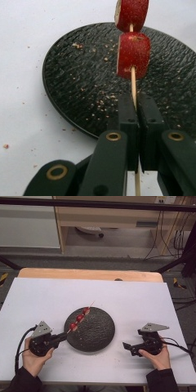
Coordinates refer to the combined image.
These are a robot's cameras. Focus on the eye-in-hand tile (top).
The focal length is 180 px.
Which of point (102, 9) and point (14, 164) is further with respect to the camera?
point (102, 9)

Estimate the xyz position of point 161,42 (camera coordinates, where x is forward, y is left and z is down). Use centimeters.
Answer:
(26.0, -9.6, -8.5)

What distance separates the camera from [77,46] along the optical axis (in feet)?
0.770

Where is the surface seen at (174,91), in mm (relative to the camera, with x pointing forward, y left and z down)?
(206, -93, -7)

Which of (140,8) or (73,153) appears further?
(73,153)

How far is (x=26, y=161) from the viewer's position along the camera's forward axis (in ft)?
0.510

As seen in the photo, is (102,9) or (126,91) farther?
(102,9)

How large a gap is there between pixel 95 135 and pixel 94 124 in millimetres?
13

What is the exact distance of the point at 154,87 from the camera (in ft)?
0.693

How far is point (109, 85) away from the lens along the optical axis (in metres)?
0.206

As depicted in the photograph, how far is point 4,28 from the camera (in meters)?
0.276

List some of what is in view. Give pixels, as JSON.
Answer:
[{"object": "wooden skewer", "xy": [132, 83]}]

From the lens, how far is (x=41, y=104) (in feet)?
0.636

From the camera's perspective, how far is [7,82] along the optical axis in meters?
0.210

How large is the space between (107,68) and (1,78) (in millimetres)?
123

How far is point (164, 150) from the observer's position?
6.5cm

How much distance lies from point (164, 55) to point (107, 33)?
0.295 ft

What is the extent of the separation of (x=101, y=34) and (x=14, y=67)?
12.4 centimetres
